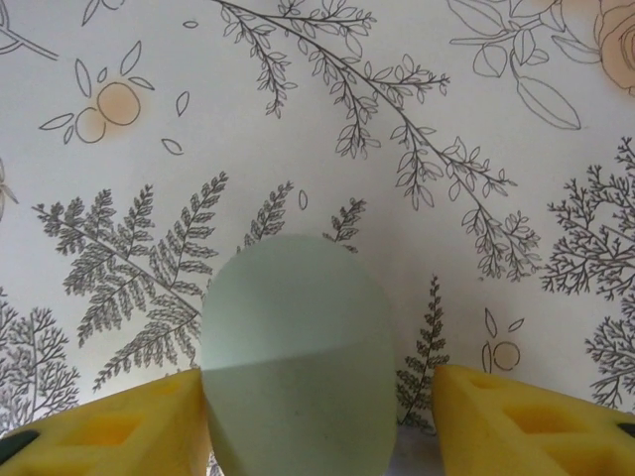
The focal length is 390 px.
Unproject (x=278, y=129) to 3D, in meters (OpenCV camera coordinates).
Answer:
(-0.011, -0.030, 0.106)

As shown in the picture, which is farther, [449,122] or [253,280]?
[449,122]

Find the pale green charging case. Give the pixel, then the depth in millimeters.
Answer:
(299, 347), 79 millimeters

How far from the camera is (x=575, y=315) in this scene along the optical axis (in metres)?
0.102

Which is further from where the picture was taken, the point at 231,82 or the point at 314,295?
the point at 231,82

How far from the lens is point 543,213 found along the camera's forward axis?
0.102 m

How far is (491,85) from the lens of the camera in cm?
10.3

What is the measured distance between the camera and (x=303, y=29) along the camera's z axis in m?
0.106

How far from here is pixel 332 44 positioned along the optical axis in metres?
0.105

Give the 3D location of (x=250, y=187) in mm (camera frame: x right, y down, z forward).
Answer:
(-19, -14, 106)

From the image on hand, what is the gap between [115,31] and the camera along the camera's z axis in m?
0.108

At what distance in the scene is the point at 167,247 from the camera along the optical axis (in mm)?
106

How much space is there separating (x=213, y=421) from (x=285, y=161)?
0.215 ft

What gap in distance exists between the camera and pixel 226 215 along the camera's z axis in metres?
0.106

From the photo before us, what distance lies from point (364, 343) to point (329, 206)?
0.039 m

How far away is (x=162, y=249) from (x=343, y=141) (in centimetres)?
5.8

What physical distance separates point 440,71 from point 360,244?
5.1cm
